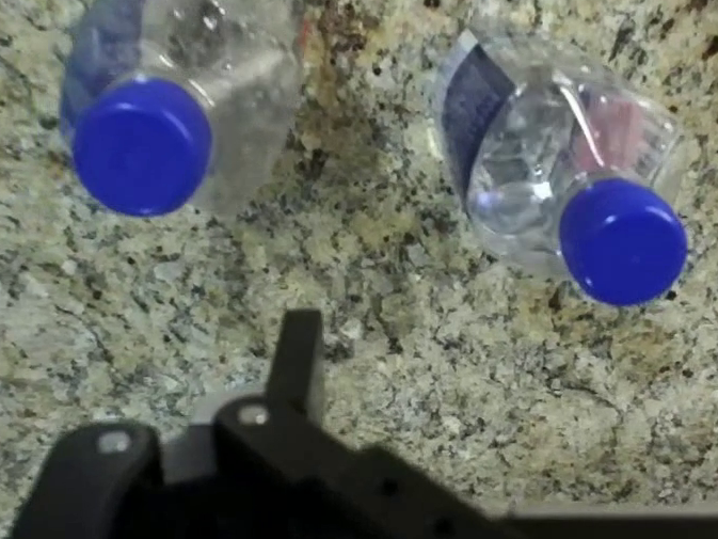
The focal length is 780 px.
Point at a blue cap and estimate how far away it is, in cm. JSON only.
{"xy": [145, 139], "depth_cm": 18.0}
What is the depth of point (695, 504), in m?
0.480
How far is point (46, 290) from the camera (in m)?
0.391
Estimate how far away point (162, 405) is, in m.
0.424
